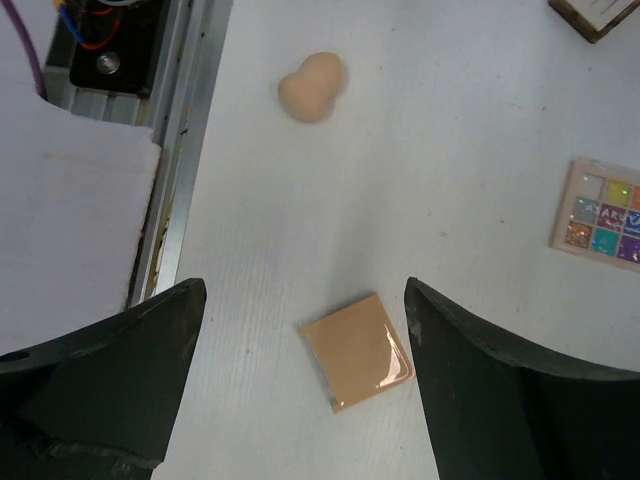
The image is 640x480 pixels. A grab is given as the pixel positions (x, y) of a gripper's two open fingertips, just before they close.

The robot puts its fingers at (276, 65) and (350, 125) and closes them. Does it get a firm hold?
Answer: Yes

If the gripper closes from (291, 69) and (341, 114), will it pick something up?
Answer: Yes

